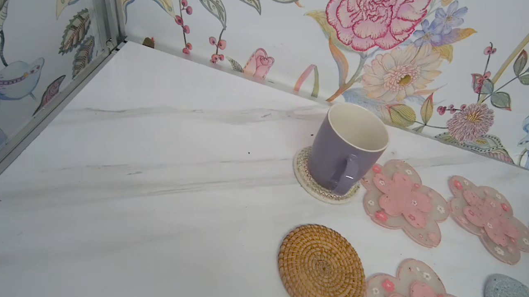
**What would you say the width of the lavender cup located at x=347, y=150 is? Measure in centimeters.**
about 7.9 cm

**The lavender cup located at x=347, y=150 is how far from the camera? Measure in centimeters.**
about 33.4 cm

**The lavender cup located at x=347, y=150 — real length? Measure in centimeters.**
about 11.6 cm

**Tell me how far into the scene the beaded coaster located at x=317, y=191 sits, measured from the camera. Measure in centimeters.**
about 39.6 cm

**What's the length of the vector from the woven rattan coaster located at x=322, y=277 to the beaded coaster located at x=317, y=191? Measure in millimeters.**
about 118 mm

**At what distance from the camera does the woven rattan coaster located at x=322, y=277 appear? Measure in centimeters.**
about 32.0 cm

